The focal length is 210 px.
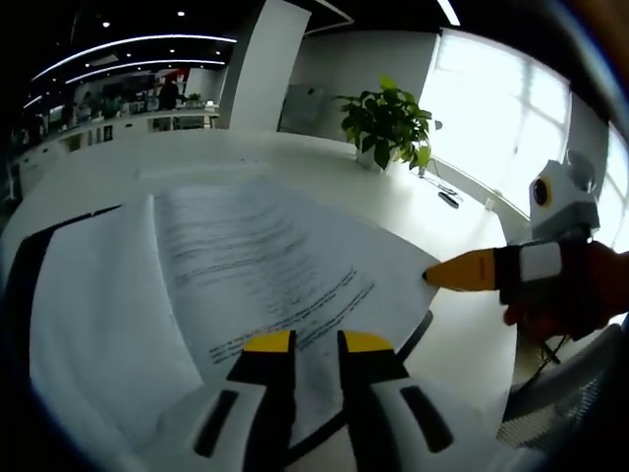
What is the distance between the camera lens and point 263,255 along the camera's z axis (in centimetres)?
18.2

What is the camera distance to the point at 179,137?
22.22 inches

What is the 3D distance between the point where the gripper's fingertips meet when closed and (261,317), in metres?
0.043

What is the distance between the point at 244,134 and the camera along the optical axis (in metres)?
0.763

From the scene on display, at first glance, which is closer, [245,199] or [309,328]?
[309,328]

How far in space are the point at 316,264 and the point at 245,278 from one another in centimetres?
6.8

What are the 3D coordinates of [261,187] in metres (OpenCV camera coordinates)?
(-0.086, -0.076, 0.311)

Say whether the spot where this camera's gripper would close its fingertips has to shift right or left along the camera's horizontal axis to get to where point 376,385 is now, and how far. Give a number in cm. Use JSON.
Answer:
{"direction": "right", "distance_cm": 1.8}

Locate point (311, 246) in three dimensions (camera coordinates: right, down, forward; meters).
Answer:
(-0.006, 0.010, 0.211)

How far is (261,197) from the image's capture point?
28.1cm

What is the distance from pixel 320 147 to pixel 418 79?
2.075m

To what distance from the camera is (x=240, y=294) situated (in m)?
0.139

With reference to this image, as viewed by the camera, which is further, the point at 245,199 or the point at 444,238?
the point at 444,238

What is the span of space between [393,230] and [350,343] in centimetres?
26.3

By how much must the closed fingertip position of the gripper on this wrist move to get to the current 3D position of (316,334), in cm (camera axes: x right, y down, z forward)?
(-0.4, 0.7, 1.2)

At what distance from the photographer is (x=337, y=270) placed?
0.611 ft

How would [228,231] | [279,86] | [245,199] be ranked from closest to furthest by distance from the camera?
[228,231] < [245,199] < [279,86]

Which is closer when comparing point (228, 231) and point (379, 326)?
point (379, 326)

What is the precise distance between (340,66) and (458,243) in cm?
328.4

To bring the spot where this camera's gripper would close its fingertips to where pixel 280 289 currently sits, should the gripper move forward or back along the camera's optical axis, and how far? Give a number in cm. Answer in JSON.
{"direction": "forward", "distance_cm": 3.9}

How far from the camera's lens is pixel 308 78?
2788mm

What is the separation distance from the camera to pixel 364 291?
166mm

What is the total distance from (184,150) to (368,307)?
550 millimetres

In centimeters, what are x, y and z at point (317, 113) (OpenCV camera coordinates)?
(1.3, -190.5, 282.2)

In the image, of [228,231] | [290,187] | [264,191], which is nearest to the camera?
[228,231]

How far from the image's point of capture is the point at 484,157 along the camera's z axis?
1502 mm

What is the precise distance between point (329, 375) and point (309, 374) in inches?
0.50
